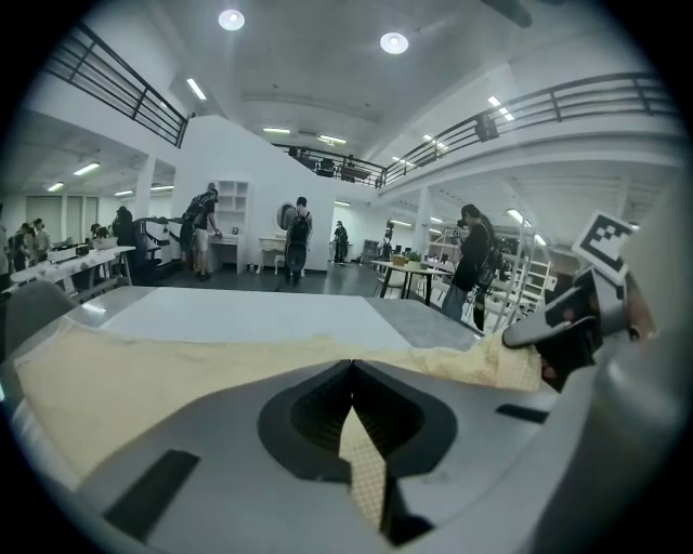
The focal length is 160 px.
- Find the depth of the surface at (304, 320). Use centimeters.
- 38.4 cm
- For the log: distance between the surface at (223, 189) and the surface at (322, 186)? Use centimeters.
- 218.5 cm
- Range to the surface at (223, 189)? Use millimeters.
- 2699 mm
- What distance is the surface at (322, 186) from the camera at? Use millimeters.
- 3452 mm
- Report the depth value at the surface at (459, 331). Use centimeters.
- 42.3 cm
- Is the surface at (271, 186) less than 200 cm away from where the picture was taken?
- nope
